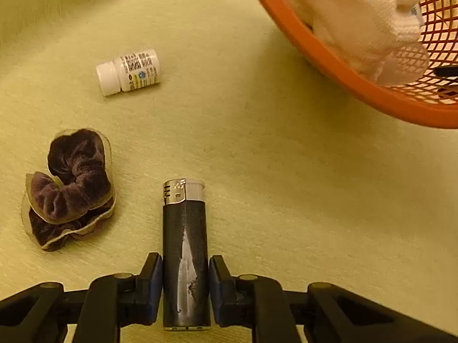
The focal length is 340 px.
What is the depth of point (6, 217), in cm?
18.9
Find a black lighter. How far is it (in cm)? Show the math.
Location: (184, 204)
Endpoints: (163, 254), (207, 254)
Size in pixels = 207 − 163 = 44 px
True size ≈ 2.0 cm
Distance from the camera = focal length × true size ÷ size in pixels = 340 × 2.0 ÷ 44 = 15.5 cm
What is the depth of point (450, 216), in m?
0.194
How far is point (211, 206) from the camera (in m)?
0.196
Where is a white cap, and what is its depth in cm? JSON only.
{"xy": [107, 75], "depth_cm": 24.1}
